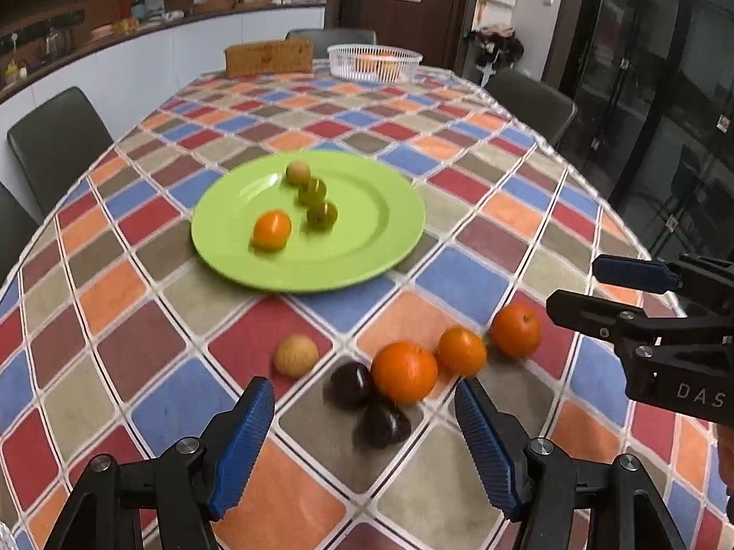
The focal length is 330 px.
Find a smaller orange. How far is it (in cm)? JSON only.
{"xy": [461, 348], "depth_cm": 19.8}
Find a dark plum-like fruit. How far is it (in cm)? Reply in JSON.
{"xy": [348, 388], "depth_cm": 18.3}
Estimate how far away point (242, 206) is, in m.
0.30
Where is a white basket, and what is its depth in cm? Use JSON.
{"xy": [351, 61], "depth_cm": 65.4}
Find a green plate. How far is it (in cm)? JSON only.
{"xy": [378, 228], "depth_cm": 29.1}
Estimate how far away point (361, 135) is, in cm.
44.8
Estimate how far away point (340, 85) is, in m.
0.65
